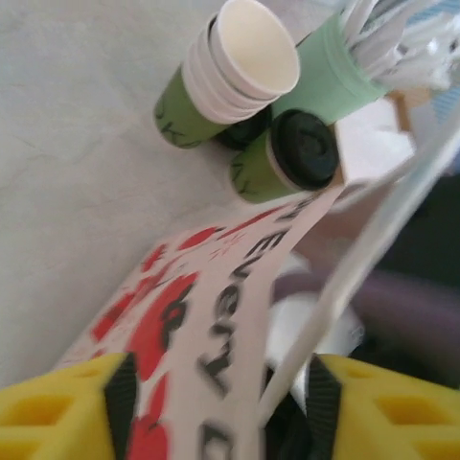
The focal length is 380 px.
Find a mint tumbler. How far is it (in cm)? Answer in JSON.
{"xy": [331, 77], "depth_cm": 41.3}
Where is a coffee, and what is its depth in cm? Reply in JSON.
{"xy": [287, 159], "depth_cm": 36.5}
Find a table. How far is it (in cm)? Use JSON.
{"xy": [34, 192], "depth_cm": 33.6}
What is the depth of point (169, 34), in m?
0.463
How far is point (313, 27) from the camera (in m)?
0.649
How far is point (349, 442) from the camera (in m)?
0.069
